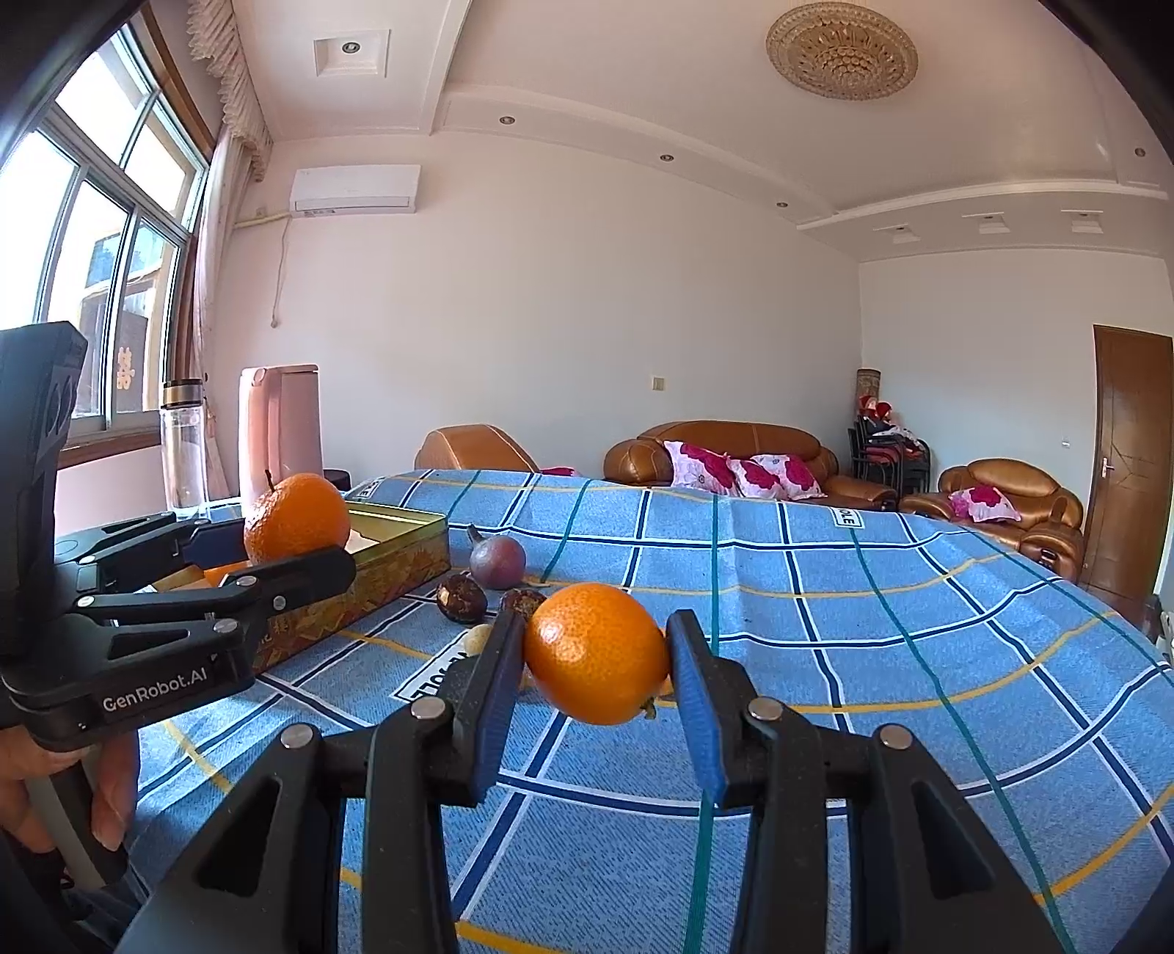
Operator: With focus locked on the purple fruit at pixel column 499, row 558, does the small orange fruit at pixel column 596, row 654 sit in front of the focus or behind the focus?
Robot: in front of the focus
Operator: Moving straight from the camera at a steady speed, which of the purple fruit at pixel column 499, row 558 or the small orange fruit at pixel column 596, row 654 would be reached sooner?
Robot: the small orange fruit
